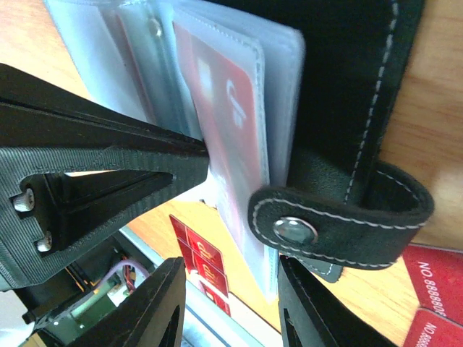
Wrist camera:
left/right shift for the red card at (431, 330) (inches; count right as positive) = +2.6
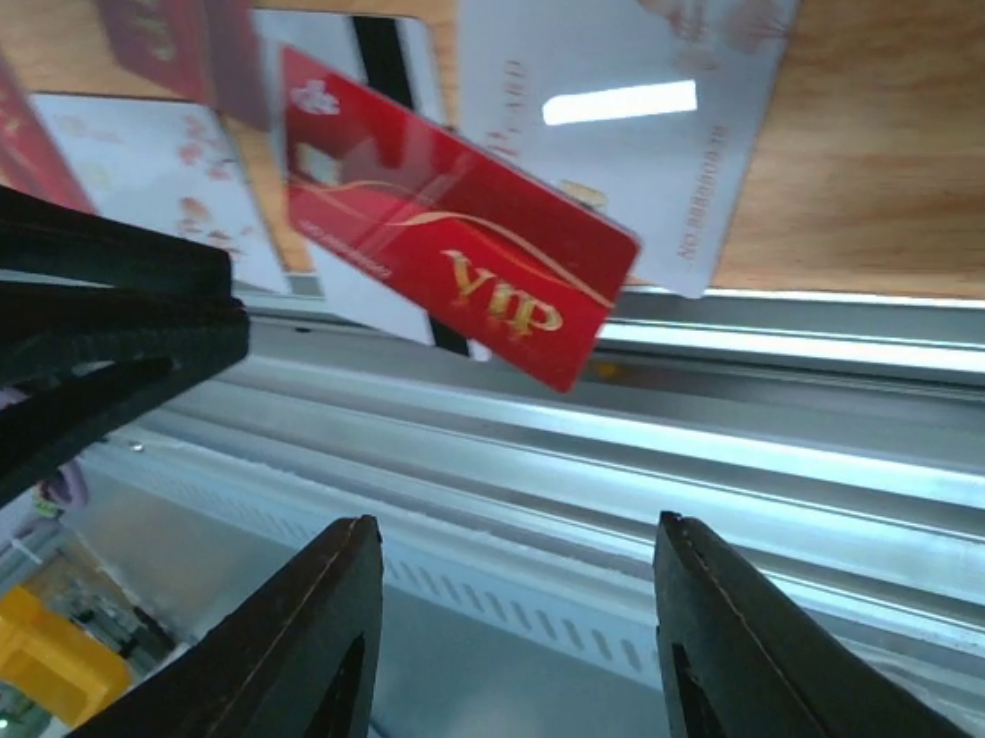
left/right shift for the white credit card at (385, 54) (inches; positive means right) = -1.0
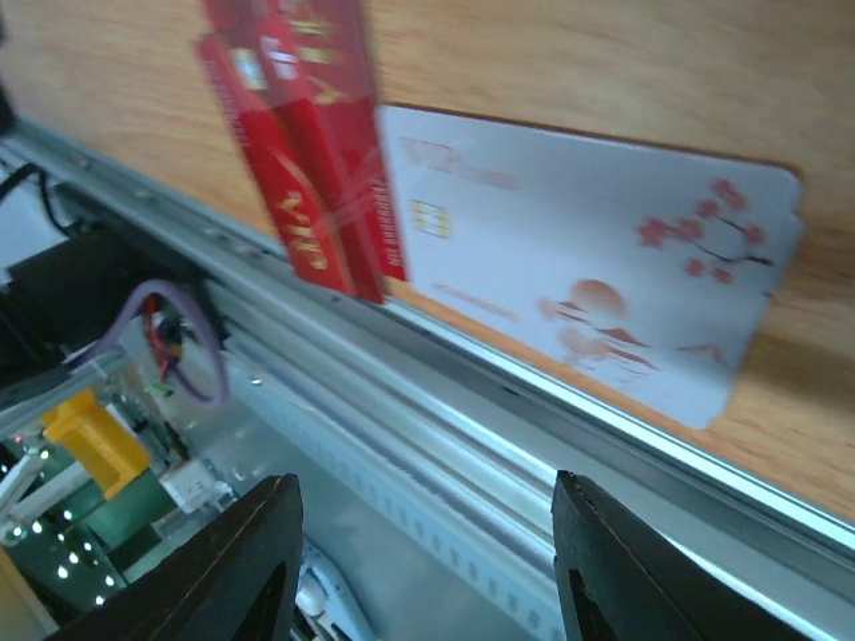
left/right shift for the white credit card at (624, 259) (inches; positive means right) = +1.5
